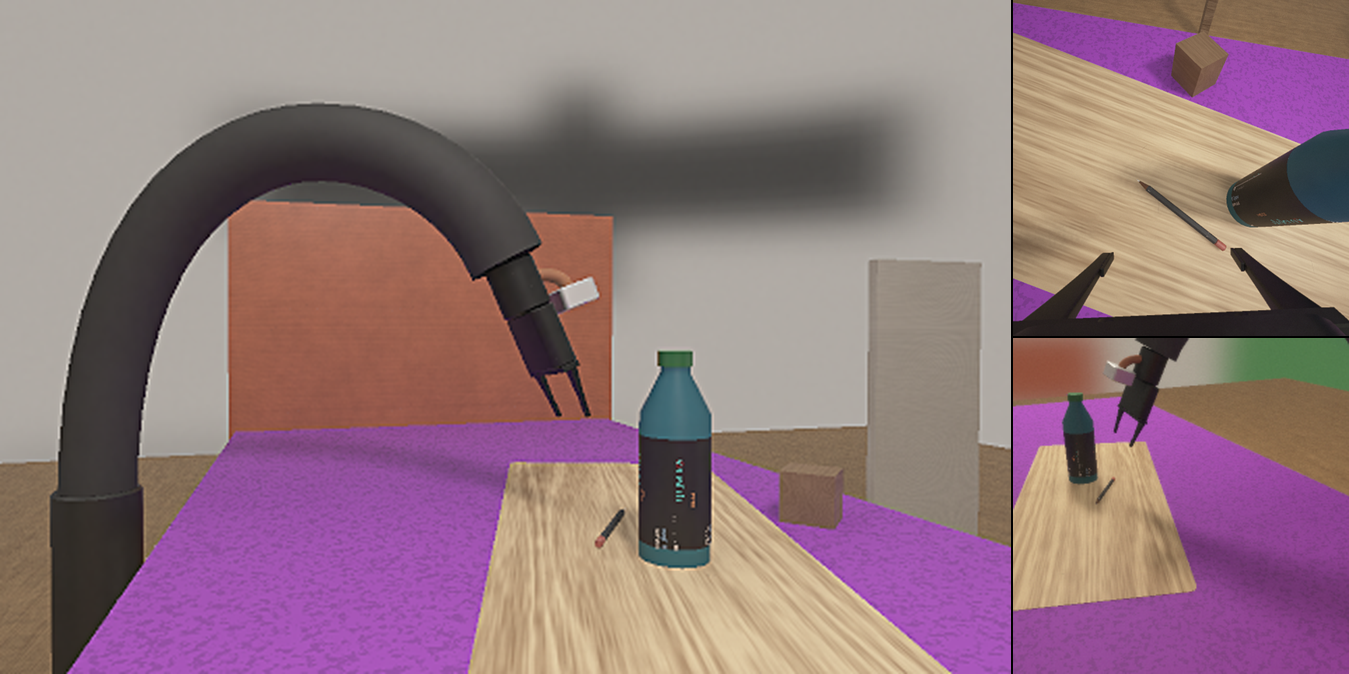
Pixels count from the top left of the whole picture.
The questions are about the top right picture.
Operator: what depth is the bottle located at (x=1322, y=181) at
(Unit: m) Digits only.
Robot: 0.110
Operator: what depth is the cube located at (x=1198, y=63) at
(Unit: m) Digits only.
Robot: 0.235
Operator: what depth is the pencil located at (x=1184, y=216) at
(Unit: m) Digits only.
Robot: 0.208
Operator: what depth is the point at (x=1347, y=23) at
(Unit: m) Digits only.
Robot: 1.792
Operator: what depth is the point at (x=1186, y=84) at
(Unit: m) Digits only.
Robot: 0.274
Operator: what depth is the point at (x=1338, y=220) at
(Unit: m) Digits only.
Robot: 0.121
